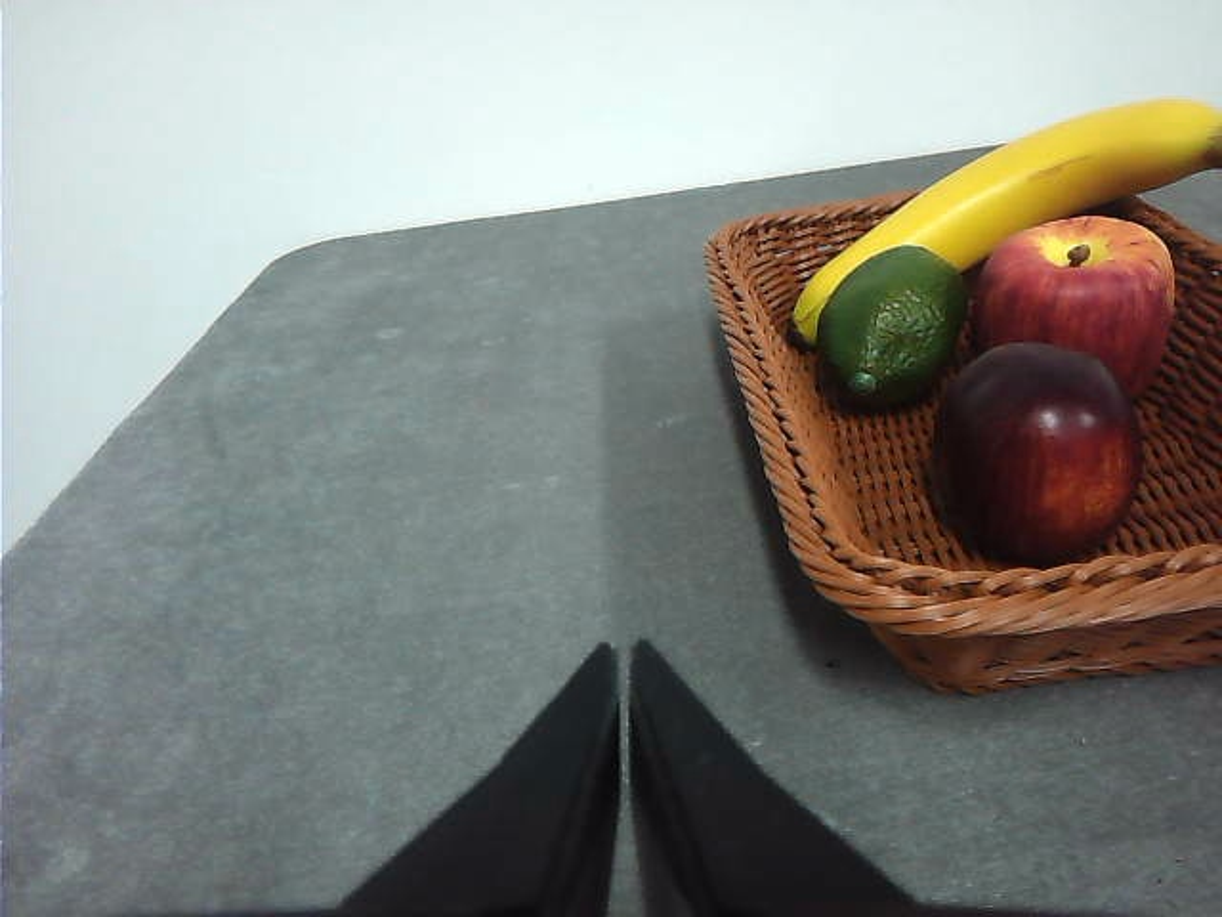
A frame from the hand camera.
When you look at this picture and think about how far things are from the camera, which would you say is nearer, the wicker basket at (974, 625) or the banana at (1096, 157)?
the wicker basket
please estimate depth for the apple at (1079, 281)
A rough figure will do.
about 306mm
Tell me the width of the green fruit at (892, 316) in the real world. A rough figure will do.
about 53mm
